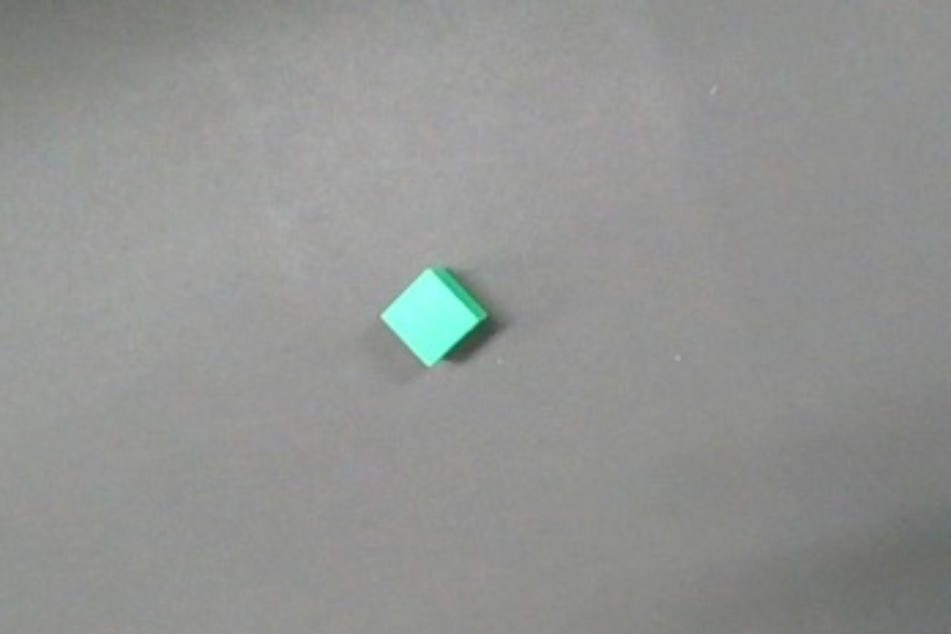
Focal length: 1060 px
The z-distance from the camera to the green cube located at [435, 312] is 0.55m.
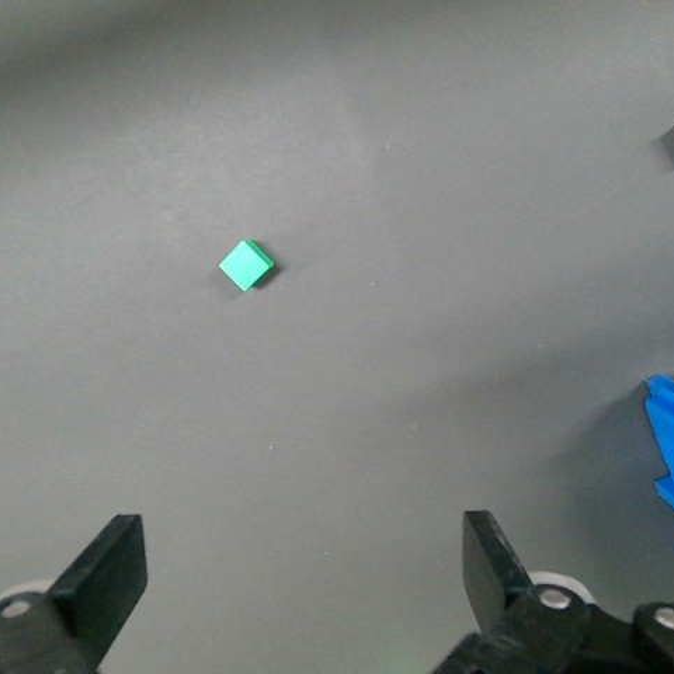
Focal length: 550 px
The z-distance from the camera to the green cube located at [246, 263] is 0.55m.
